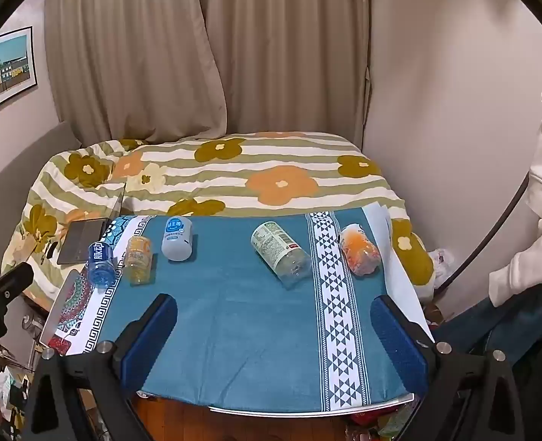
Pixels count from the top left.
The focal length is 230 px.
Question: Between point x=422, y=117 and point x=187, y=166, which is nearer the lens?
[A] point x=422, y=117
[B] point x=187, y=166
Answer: [A]

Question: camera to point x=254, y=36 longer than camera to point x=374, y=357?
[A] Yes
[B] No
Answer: [A]

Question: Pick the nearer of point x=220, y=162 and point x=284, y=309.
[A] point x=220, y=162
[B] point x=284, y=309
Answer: [B]

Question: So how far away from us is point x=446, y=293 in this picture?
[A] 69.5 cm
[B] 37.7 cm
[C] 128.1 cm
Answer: [A]

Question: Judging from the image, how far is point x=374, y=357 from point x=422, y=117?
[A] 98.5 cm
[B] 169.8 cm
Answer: [A]

